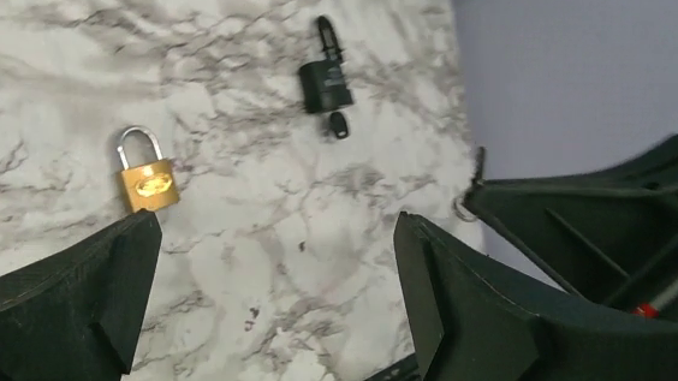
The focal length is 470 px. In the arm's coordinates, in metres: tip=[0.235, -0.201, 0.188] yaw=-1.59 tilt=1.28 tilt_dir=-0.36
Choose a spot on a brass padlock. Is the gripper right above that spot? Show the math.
Brass padlock: pixel (150, 189)
Going straight down, the gripper lands at: (47, 252)
Error right in the image ≈ 0.055 m
Error up in the image ≈ 0.043 m
Image right, in the arm's axes = (cos(yaw), sin(yaw)) = (cos(-1.59), sin(-1.59)) = (-0.019, -1.000)
Image up, in the arm's axes = (-sin(yaw), cos(yaw)) = (1.000, -0.019)
Move = error right × image right + error up × image up = 0.055 × (-0.019, -1.000) + 0.043 × (1.000, -0.019) = (0.042, -0.056) m
New position = tip + move = (0.235, -0.201) + (0.042, -0.056) = (0.277, -0.257) m
Distance to move = √(0.042² + (-0.056)²) = 0.070 m
Lined up (within 0.02 m)? 0.070 ≥ 0.02, so no
